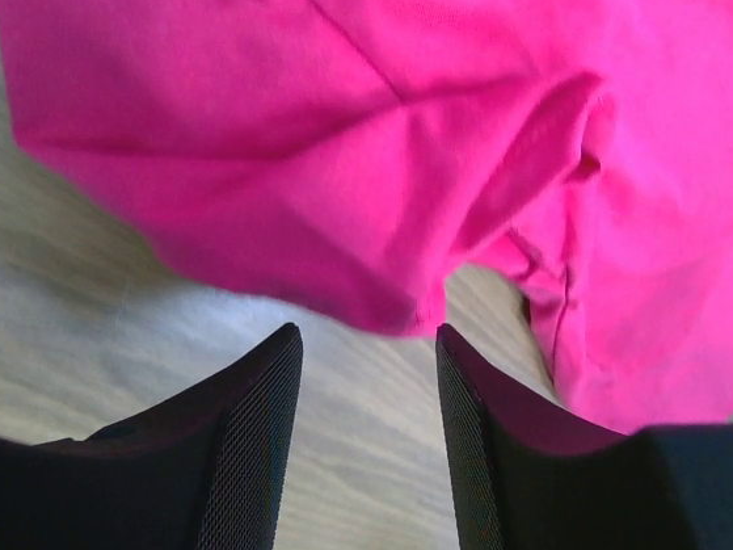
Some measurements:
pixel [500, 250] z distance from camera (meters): 0.18
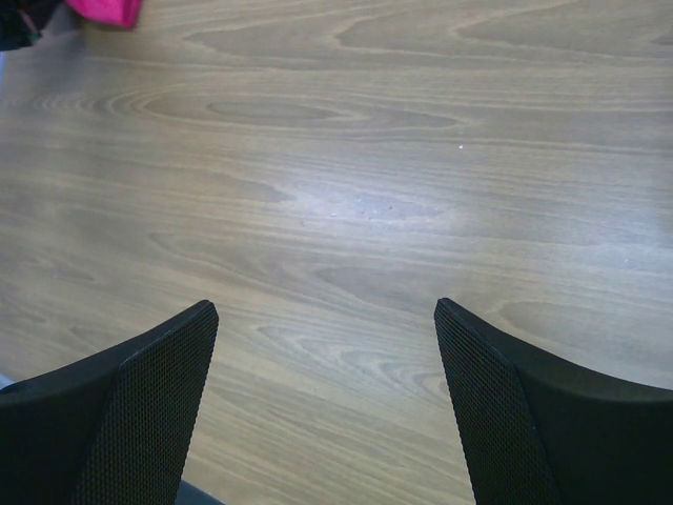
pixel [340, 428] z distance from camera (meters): 0.36
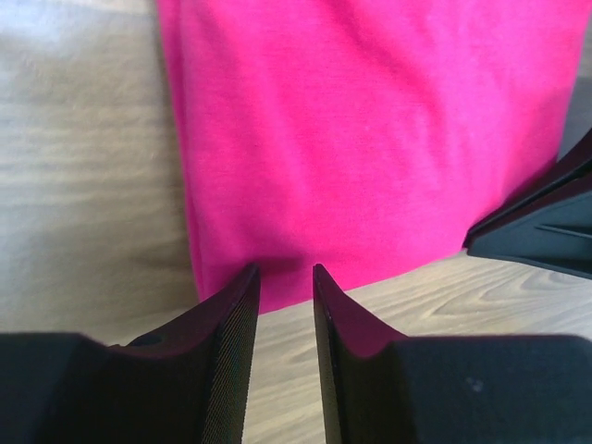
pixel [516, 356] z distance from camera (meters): 0.03
